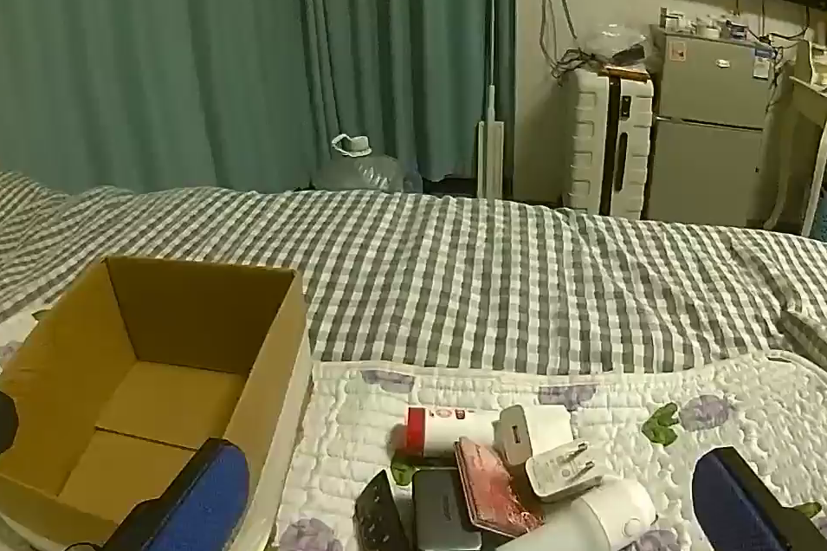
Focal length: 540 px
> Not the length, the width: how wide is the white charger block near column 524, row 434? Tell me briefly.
About 36 mm, judging by the image.
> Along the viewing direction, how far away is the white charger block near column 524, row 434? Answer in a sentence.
Its depth is about 348 mm.
